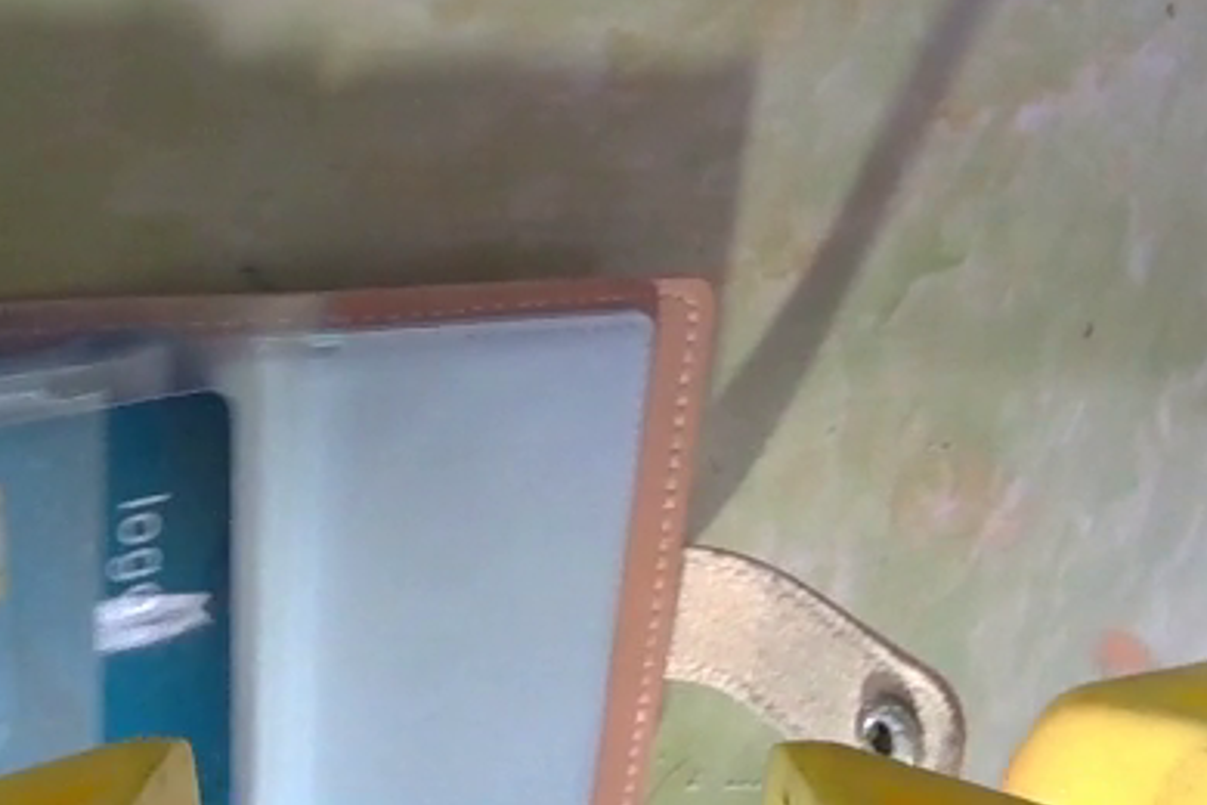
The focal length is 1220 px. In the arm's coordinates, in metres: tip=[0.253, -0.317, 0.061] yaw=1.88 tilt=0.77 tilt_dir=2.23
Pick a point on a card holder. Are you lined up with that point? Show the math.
Card holder: pixel (459, 472)
Where the gripper would land if it went straight down: (249, 580)
Gap right in the picture ≈ 0.027 m
Gap up in the picture ≈ 0.005 m
Picture right, in the arm's axes = (cos(yaw), sin(yaw)) = (cos(1.88), sin(1.88)) = (-0.304, 0.953)
Picture up, in the arm's axes = (-sin(yaw), cos(yaw)) = (-0.953, -0.304)
Move = gap right · picture right + gap up · picture up = 0.027 · (-0.304, 0.953) + 0.005 · (-0.953, -0.304) = (-0.013, 0.024) m
New position = tip + move = (0.253, -0.317) + (-0.013, 0.024) = (0.240, -0.293) m
Distance to move = √((-0.013)² + 0.024²) = 0.027 m
Lined up (within 0.02 m)? 0.027 ≥ 0.02, so no
